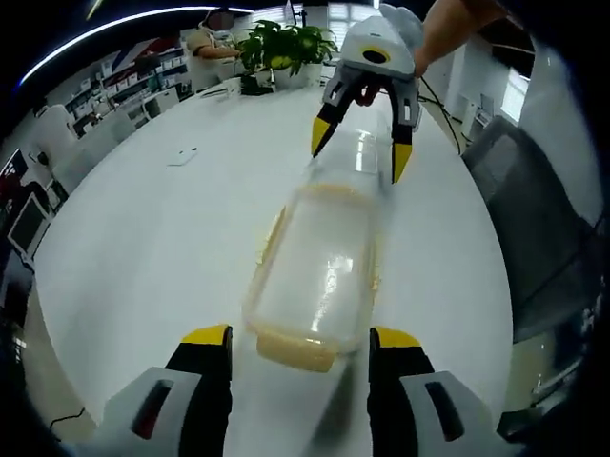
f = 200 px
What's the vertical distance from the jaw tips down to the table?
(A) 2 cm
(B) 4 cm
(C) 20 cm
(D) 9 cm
B
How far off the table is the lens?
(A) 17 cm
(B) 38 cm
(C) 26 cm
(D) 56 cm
A
